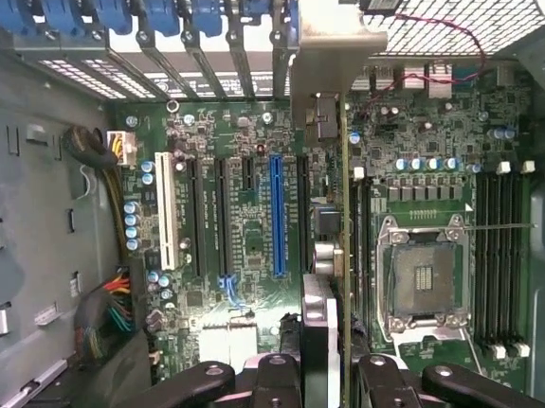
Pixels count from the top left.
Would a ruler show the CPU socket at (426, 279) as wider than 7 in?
No.
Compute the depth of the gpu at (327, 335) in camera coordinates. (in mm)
119 mm.
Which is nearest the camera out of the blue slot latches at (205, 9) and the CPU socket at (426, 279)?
The blue slot latches.
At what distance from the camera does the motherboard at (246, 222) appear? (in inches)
11.3 in.
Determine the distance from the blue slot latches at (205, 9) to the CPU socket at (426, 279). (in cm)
24.4 cm.
